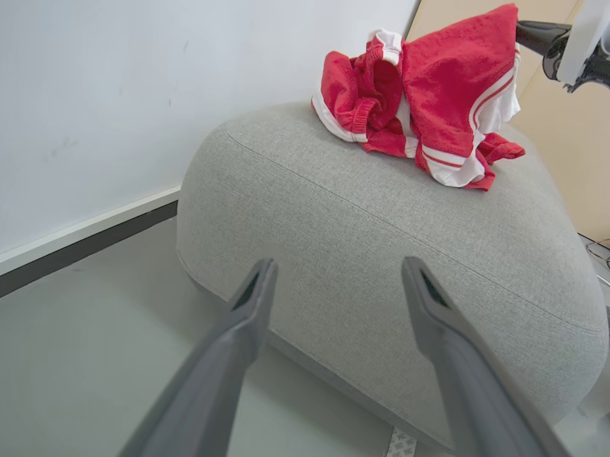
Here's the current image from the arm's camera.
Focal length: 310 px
Comparing the spot at pixel (606,191) with the grey seat at pixel (497,254), the nearer to the camera is the grey seat at pixel (497,254).
The real-world distance between the dark baseboard at pixel (53,260) and the grey seat at pixel (497,254) is approximately 661 millimeters.
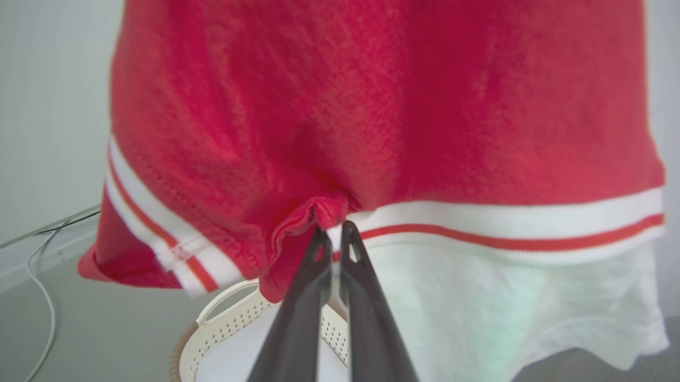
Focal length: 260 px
Comparing the spot at pixel (85,178) with the spot at pixel (88,317), the nearer to the camera is the spot at pixel (88,317).
The real-world distance between the spot at pixel (80,202) and the spot at pixel (83,354) is approximately 363 millimeters.
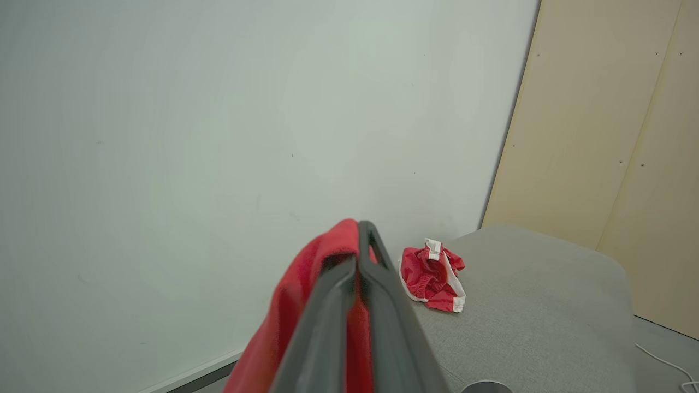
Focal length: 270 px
Comparing the grey seat at pixel (535,310) with the spot at pixel (138,136), the nearer to the camera is the spot at pixel (138,136).
The real-world distance between the grey seat at pixel (535,310) and the spot at pixel (138,136) is approximately 838 millimeters.
